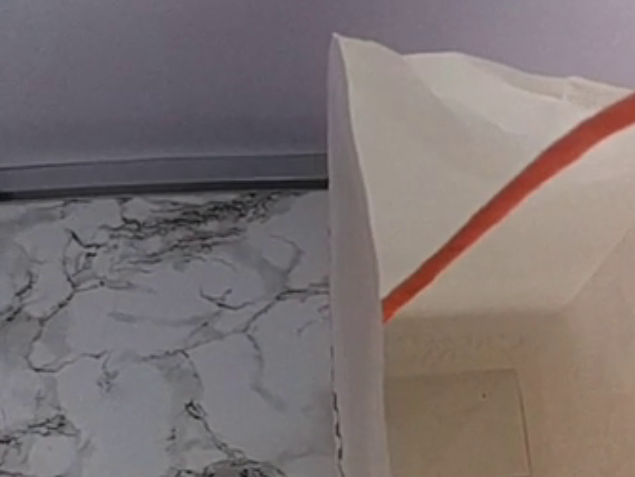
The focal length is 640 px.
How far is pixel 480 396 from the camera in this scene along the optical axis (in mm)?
359

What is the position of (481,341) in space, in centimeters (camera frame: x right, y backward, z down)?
(8.5, -32.2, 5.3)

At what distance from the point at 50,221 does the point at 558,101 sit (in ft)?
1.282

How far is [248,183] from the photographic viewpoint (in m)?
0.448

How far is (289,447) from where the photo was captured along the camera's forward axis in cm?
36.1

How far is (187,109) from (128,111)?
1.68 inches

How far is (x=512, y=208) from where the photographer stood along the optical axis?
0.635 ft

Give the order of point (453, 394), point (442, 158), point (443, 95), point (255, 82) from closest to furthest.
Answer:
point (443, 95)
point (442, 158)
point (453, 394)
point (255, 82)

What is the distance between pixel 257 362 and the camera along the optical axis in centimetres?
38.6

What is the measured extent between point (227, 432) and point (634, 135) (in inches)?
11.41

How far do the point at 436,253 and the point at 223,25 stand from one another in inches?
8.35

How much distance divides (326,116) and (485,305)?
20.4cm

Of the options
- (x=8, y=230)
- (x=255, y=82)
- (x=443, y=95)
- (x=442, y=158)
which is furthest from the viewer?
(x=8, y=230)

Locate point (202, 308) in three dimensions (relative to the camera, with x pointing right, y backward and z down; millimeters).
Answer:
(-74, -404, 44)

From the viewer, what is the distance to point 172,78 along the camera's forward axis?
0.401 metres

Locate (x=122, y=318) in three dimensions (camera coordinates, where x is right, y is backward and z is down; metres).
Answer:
(-0.128, -0.405, 0.050)

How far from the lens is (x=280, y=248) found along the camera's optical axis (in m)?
0.421

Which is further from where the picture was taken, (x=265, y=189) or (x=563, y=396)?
(x=265, y=189)

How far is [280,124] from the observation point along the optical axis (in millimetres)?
438

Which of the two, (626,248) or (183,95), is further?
(183,95)

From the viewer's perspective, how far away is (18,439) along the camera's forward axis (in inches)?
14.59

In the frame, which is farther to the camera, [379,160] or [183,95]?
[183,95]

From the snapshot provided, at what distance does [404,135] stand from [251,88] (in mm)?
267
